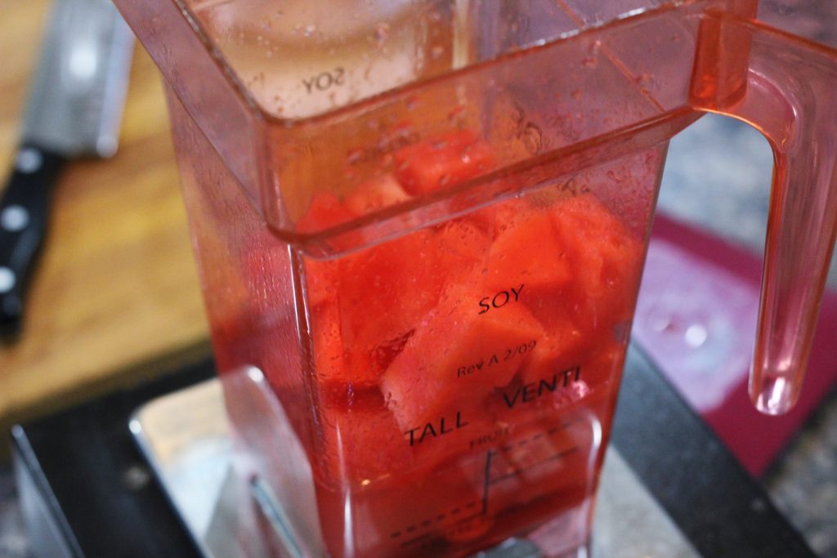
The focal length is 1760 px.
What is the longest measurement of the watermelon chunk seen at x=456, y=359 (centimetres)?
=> about 5 centimetres
